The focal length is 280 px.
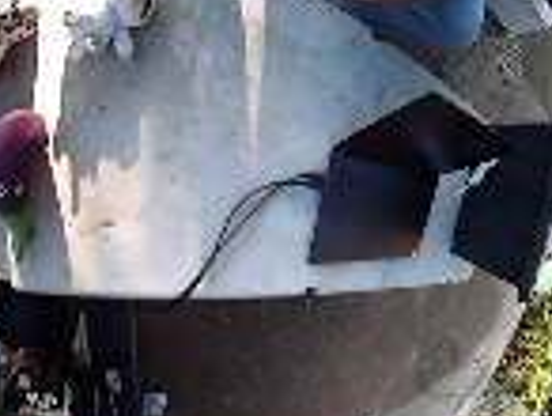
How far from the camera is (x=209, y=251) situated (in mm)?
504

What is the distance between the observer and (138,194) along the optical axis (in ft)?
1.43

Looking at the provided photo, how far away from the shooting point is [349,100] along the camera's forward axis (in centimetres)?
53.0

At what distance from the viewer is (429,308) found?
1684 mm

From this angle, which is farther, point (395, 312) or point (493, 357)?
point (493, 357)

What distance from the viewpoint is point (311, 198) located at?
0.56m

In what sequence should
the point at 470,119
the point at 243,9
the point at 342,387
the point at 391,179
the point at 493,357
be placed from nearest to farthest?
1. the point at 470,119
2. the point at 243,9
3. the point at 391,179
4. the point at 342,387
5. the point at 493,357

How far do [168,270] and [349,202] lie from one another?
1.211 ft

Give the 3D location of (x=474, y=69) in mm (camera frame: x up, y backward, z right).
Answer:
(720, -1110, 947)

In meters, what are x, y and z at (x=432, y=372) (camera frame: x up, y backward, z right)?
(-1.456, -1.994, 1.305)

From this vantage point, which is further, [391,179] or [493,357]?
[493,357]

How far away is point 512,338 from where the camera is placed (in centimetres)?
296.7

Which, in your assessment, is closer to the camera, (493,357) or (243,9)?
(243,9)

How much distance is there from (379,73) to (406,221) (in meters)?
0.36

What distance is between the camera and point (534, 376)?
8.425 ft

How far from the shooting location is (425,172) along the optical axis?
636 millimetres

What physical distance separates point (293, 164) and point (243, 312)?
81.6cm

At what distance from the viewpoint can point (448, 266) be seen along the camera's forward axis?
2.708 feet

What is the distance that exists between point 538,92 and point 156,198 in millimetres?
2688

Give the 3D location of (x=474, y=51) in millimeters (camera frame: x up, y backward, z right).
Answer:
(789, -1047, 907)

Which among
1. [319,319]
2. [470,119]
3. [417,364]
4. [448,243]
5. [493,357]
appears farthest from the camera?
[493,357]

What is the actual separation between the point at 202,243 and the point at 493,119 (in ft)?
5.50

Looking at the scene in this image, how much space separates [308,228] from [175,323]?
0.75 meters
